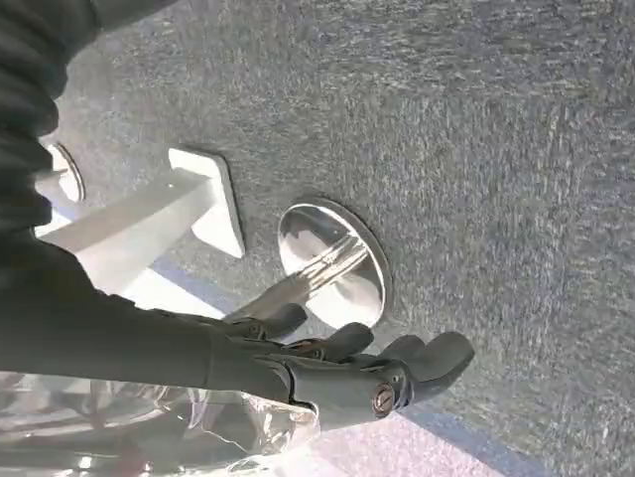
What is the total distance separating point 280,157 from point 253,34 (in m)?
0.277

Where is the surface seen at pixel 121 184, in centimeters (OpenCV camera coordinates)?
(-82.9, -23.0, 185.6)

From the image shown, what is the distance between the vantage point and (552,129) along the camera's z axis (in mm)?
605

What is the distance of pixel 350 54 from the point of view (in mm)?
791

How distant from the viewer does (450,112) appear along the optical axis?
70.2 centimetres

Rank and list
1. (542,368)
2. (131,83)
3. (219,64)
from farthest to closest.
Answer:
(131,83) > (219,64) > (542,368)

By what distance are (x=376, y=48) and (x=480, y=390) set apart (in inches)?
29.00

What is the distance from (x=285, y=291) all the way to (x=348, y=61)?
1.589 ft

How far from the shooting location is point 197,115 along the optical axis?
4.033 feet

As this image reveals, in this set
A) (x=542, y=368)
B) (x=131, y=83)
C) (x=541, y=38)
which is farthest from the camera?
(x=131, y=83)

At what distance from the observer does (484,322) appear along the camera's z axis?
838mm

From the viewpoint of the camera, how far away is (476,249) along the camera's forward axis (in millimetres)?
777

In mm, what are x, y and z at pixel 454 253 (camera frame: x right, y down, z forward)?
(266, 30, 817)

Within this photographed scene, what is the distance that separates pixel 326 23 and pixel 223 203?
0.642m

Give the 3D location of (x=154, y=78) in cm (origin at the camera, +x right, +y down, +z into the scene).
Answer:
(-48.9, -48.2, 131.2)

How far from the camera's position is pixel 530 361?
0.802 m

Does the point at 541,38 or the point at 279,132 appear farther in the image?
the point at 279,132

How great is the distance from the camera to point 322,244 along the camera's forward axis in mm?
1055

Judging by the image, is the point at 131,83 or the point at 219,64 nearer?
the point at 219,64

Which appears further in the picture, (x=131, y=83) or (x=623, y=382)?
(x=131, y=83)

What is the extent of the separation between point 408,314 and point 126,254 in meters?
0.721

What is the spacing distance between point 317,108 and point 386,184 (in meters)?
0.220

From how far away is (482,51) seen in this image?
627 mm
